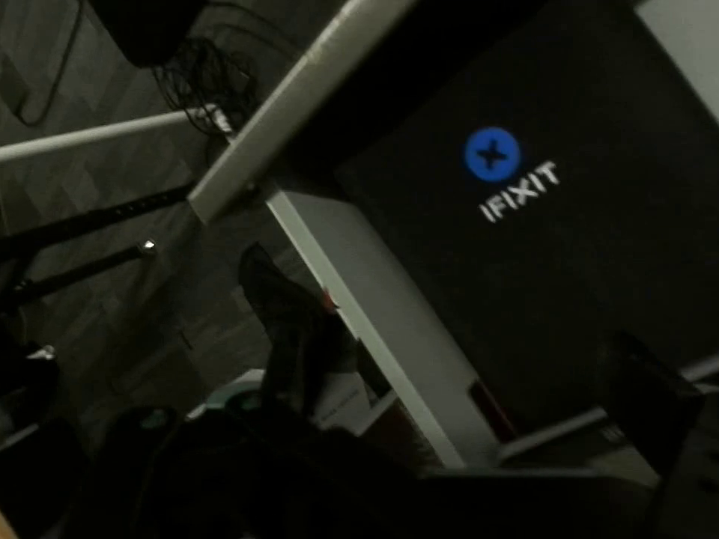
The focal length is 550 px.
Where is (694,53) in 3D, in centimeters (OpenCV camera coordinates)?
(11.6, -7.5, 19.4)

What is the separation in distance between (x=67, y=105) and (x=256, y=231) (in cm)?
94.4

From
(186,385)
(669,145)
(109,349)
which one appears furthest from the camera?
(109,349)

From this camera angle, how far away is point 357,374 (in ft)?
5.16

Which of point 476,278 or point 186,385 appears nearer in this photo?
point 476,278

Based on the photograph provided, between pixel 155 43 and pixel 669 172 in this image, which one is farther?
pixel 155 43

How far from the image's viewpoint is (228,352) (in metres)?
1.91

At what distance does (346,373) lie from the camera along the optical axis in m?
1.57

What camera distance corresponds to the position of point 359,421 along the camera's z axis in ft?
4.91

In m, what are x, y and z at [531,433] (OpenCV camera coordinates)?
(0.081, 0.077, 0.259)

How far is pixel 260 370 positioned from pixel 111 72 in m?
1.06

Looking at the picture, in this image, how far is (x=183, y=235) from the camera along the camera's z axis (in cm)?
179.9

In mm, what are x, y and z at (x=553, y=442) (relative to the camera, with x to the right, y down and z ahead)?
(86, 77, 246)

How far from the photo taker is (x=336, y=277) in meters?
0.26

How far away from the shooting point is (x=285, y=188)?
26.3 centimetres

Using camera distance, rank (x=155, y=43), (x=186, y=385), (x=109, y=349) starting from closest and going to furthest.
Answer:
(x=155, y=43) < (x=186, y=385) < (x=109, y=349)

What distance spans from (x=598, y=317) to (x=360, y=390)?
137.8 centimetres

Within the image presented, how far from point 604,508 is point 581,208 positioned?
146 mm

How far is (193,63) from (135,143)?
460mm

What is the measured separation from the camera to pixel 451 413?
27.0cm

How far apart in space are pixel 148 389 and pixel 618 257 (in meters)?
2.44

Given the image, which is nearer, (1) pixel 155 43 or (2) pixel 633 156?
(2) pixel 633 156

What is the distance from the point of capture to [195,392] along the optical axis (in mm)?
2151
